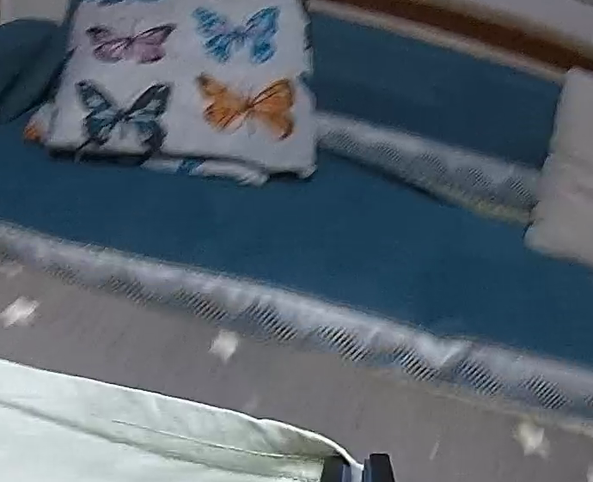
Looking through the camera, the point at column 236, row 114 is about 1.426 m away.
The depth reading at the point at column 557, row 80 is 1.529 m.
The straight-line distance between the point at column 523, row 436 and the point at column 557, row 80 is 1.389 m.
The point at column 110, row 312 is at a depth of 0.404 m.
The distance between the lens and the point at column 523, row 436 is 0.369 m.
